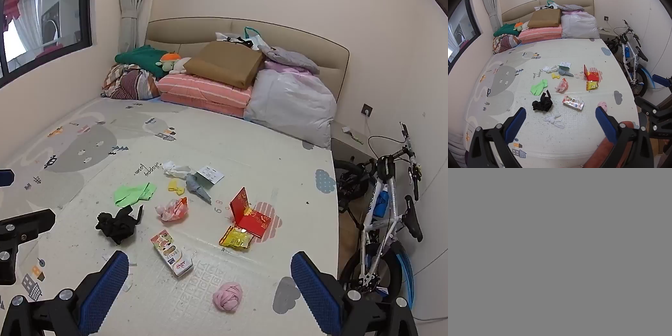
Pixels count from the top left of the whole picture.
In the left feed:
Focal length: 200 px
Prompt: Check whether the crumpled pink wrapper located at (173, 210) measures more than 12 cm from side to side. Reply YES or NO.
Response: NO

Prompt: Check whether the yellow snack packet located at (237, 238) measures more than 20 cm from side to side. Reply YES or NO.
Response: NO

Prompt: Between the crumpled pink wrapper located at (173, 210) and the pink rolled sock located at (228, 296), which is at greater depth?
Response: The crumpled pink wrapper

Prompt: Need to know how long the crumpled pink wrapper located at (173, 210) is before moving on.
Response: Roughly 8.5 cm

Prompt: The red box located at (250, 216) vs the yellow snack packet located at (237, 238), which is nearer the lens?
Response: The yellow snack packet

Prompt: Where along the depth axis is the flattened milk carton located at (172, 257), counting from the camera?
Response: Roughly 46.7 cm

